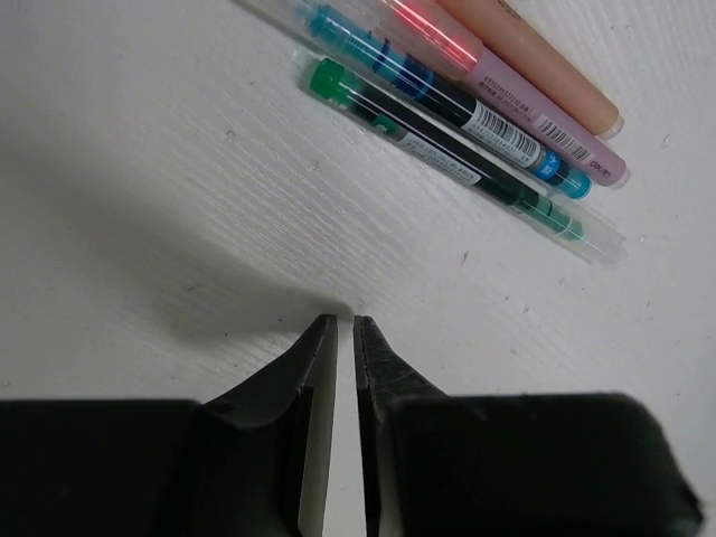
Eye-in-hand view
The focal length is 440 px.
Estimate the distance from the camera to the surface at column 431, row 215. Answer in a sentence.
=> The z-distance from the camera to the surface at column 431, row 215 is 14.7 centimeters.
Which is closer to where the photo was taken from, the surface at column 671, row 203 or the surface at column 241, row 224? Answer in a sentence.
=> Depth-wise, of the surface at column 671, row 203 and the surface at column 241, row 224, the nearer is the surface at column 241, row 224.
Can you tell how far the surface at column 507, row 68 is from the camera? Answer in a sentence.
=> The distance between the lens and the surface at column 507, row 68 is 12.4 centimeters.
For this photo, is the surface at column 679, row 135 or the surface at column 78, row 275 closer to the camera? Answer in a sentence.
=> In this photo, of the surface at column 679, row 135 and the surface at column 78, row 275, the one closer to the camera is the surface at column 78, row 275.
The surface at column 501, row 53 is how far from the camera? Answer in a sentence.
=> Seen from the camera, the surface at column 501, row 53 lies at a depth of 12.4 centimeters.
I want to know how far the surface at column 671, row 203 is from the surface at column 241, row 224. Answer in a sentence.
=> The surface at column 671, row 203 and the surface at column 241, row 224 sit about 17.9 centimeters from each other.
